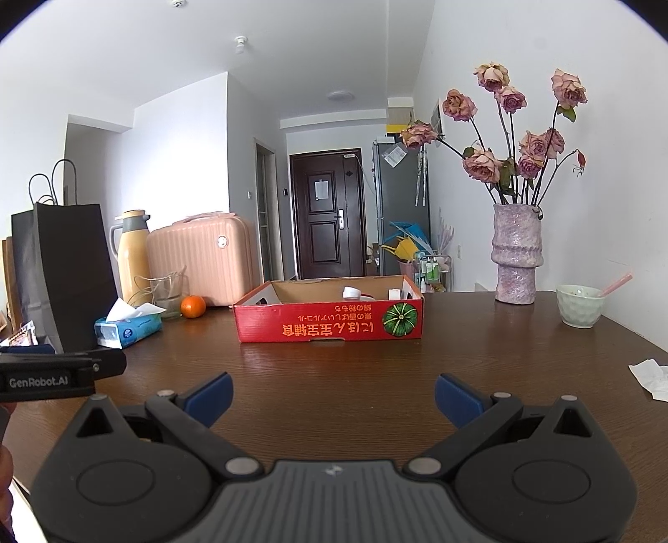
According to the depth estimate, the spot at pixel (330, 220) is 16 feet from the camera.
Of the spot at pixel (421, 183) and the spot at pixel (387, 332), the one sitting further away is the spot at pixel (421, 183).
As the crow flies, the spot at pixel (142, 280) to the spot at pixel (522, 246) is 3 feet.
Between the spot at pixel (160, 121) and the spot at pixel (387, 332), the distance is 12 feet.
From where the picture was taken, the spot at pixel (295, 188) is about 16 feet away.
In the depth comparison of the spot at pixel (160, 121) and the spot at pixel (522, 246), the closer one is the spot at pixel (522, 246).
